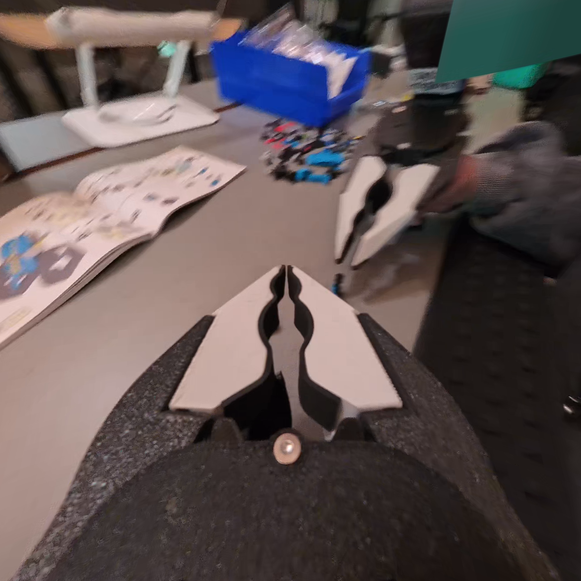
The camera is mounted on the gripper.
Q1. please estimate depth for the spot at pixel 313,80
Roughly is fine. Answer in a sentence.
A1. The range from the camera to the spot at pixel 313,80 is 44 centimeters.

Q2. The spot at pixel 383,159 vs the spot at pixel 154,147, which is nearer the lens? Answer in a sentence.
A2. Of the spot at pixel 383,159 and the spot at pixel 154,147, the shallower in depth is the spot at pixel 383,159.

Q3. Give me the depth of the spot at pixel 330,328. Roughly is fine. Answer in a sentence.
A3. Looking through the camera, the spot at pixel 330,328 is about 9 centimeters away.

Q4. Estimate depth: the spot at pixel 342,36. Roughly is fine. Answer in a sentence.
A4. Measured from the camera, the spot at pixel 342,36 is 202 centimeters away.

